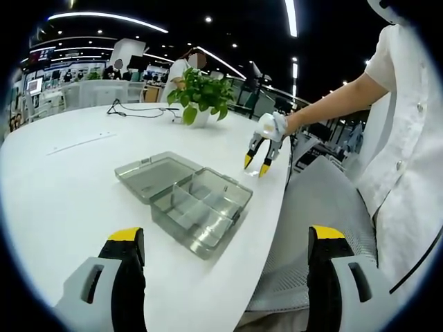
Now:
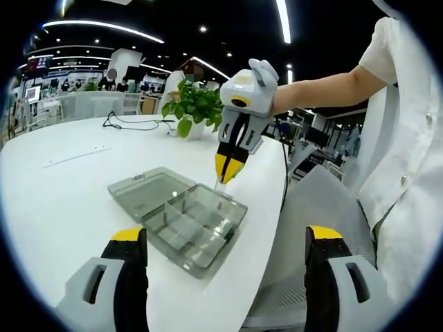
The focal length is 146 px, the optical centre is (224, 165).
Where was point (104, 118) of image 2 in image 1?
[109, 106]
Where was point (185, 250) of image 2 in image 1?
[192, 230]
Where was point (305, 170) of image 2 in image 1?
[306, 162]
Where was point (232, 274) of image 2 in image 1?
[237, 256]
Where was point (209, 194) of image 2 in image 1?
[215, 177]
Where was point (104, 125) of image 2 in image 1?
[108, 113]
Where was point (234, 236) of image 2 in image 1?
[240, 219]
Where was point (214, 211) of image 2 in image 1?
[220, 194]
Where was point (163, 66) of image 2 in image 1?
[167, 56]
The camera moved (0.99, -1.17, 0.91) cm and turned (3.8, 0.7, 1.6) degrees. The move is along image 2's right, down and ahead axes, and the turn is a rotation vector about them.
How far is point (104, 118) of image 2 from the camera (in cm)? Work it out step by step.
Same point in image 1: (109, 106)
Lens distortion: too large to triangulate
Estimated depth ≈ 71.0 cm
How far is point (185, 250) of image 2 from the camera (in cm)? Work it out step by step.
Same point in image 1: (192, 230)
Lens distortion: too large to triangulate
Estimated depth ≈ 19.4 cm
